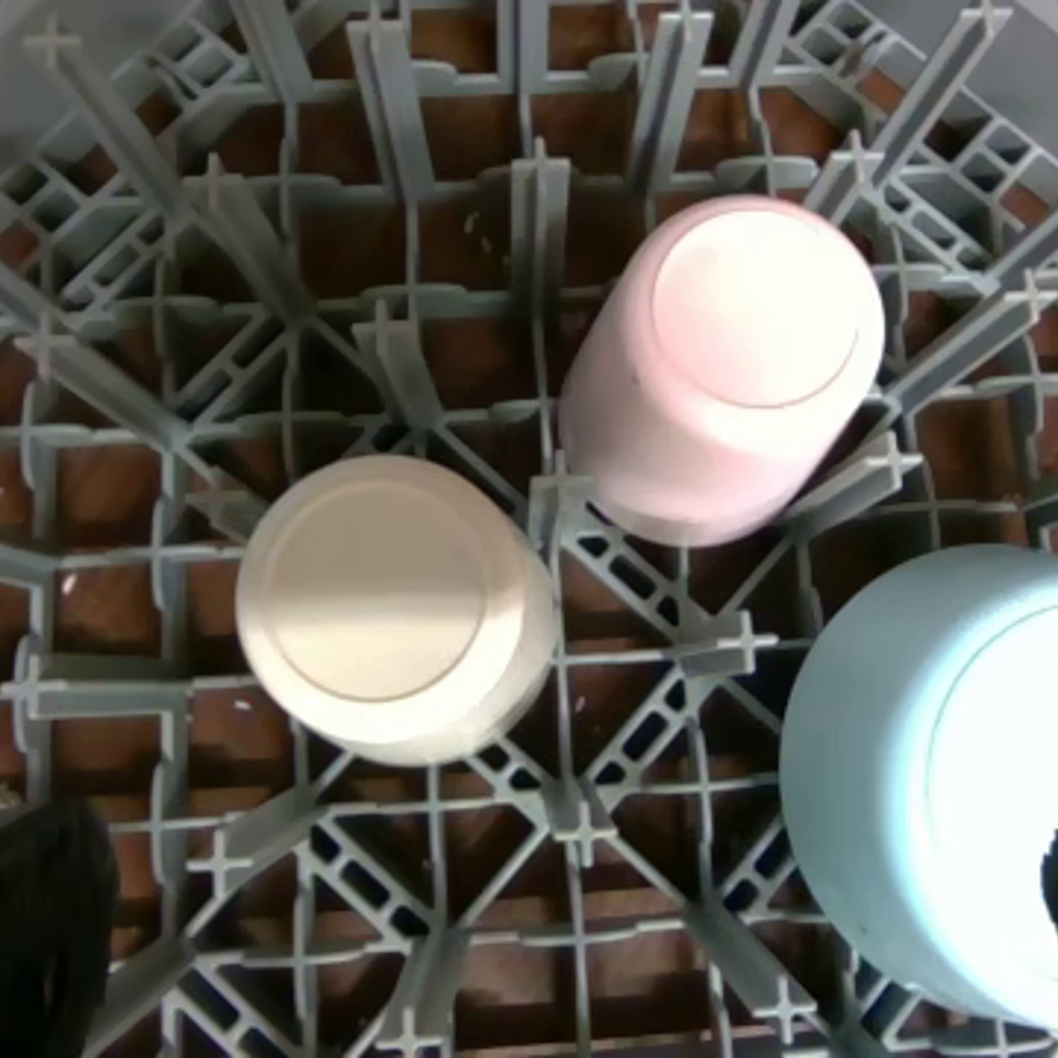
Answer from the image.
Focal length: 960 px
From the image, the width of the pale pink cup at (730,357) is estimated at 57 millimeters.
The white cup at (395,612) sits 188 millimeters from the camera.
Between the white cup at (395,612) and the pale pink cup at (730,357), the distance is 87 millimeters.
Along the camera's viewing axis, the pale pink cup at (730,357) is 201 millimeters out.
